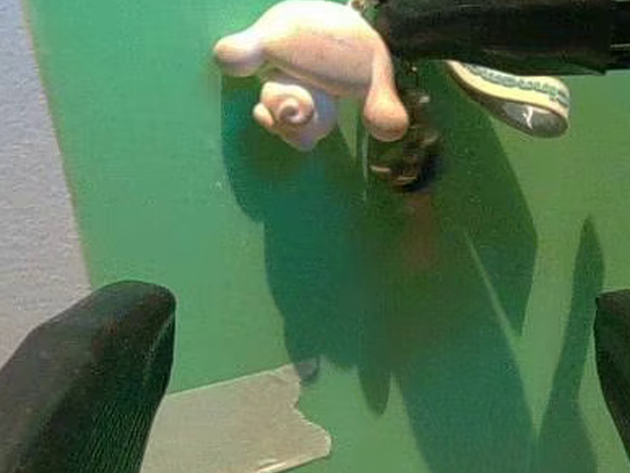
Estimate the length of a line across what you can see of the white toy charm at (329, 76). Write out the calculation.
Physical size: about 3.8 cm
Endpoints: (258, 121), (384, 42)
Apparent size = sqrt((384 - 258)^2 + (121 - 42)^2) = 149 px
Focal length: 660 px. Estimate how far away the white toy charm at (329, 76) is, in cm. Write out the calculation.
Distance = focal length * physical size / apparent size = 660 * 3.8 / 149 = 16.8 cm
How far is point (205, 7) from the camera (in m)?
0.18
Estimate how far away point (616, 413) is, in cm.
9.6
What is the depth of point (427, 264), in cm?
23.3
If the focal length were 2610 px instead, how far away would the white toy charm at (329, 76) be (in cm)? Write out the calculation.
Distance = focal length * physical size / apparent size = 2610 * 3.8 / 149 = 66.6 cm
